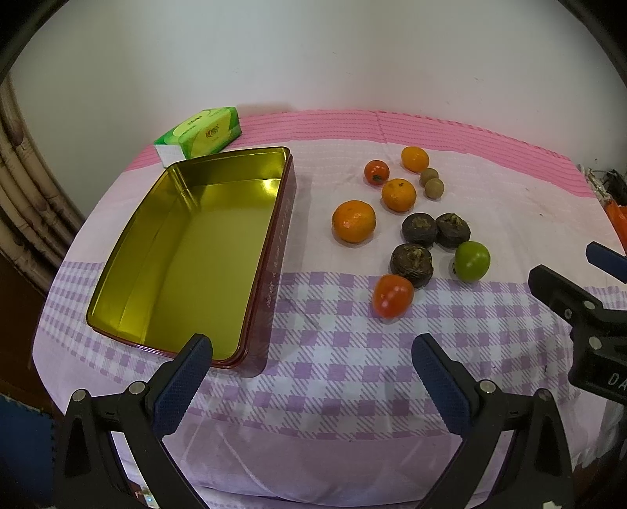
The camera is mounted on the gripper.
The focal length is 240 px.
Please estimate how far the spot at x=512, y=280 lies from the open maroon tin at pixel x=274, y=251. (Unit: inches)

9.5 in or so.

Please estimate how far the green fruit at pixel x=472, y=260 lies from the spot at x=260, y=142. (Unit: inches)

14.1 in or so.

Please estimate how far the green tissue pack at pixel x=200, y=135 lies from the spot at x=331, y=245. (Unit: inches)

11.1 in or so.

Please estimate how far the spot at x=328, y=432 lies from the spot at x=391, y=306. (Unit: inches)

4.0 in or so.

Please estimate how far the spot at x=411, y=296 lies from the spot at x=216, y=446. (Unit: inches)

7.5 in or so.

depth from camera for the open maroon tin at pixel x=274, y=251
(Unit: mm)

It's 191 mm away.

